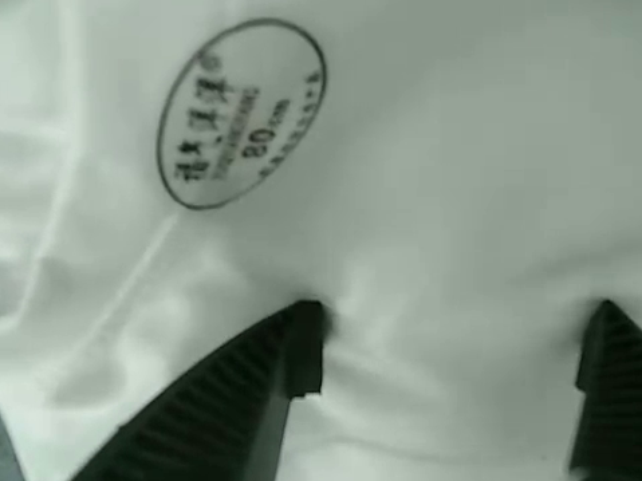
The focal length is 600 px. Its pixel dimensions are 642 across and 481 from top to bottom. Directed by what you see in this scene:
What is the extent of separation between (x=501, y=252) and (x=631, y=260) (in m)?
0.03

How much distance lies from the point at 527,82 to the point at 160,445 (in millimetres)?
95

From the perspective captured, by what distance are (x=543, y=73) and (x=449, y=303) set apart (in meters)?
0.06

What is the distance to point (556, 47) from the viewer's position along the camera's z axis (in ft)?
0.36

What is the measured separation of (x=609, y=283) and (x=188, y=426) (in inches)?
3.85

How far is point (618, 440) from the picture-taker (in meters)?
0.11

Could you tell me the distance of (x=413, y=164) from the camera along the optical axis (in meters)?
0.13

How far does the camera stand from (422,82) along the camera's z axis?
0.379 ft

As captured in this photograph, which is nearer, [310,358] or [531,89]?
[531,89]

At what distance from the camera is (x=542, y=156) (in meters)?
0.12

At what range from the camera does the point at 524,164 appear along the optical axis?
0.12 metres

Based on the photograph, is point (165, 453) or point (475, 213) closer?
point (165, 453)

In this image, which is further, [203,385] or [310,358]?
[310,358]

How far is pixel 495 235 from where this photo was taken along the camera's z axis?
13.3 centimetres

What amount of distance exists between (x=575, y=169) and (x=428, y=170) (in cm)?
3.1

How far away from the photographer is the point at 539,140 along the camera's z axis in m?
0.12

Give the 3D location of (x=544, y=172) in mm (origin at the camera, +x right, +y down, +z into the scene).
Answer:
(47, -14, 125)

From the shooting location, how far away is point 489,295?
0.14 meters

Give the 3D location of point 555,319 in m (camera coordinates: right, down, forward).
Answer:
(0.057, 0.019, 0.145)

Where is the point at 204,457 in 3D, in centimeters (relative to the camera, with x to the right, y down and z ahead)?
(-2.0, 3.7, 10.7)

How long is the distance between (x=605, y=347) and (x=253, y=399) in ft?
0.24
